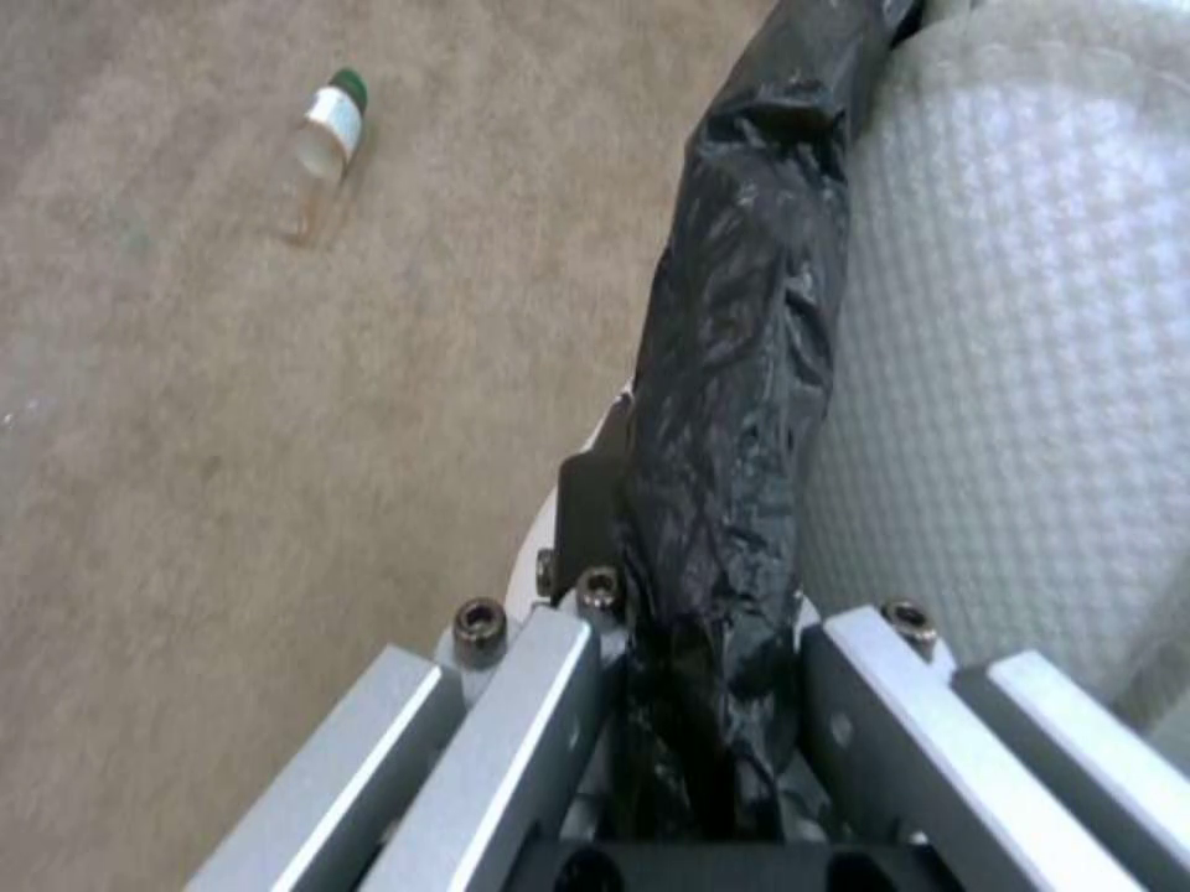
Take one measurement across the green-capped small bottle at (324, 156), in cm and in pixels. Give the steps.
Actual size ~ 5.6 cm
Opposite edges: (292, 142), (347, 166)
Size in the image = sqrt((347 - 292)**2 + (166 - 142)**2) = 60 px
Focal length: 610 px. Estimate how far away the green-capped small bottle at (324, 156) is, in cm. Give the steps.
Depth = focal length * actual size / size in the image = 610 * 5.6 / 60 = 56.9 cm
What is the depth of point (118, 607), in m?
0.412
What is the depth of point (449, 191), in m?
0.657
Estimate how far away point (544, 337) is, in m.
0.605
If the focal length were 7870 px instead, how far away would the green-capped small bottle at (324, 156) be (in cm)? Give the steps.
Depth = focal length * actual size / size in the image = 7870 * 5.6 / 60 = 734.5 cm
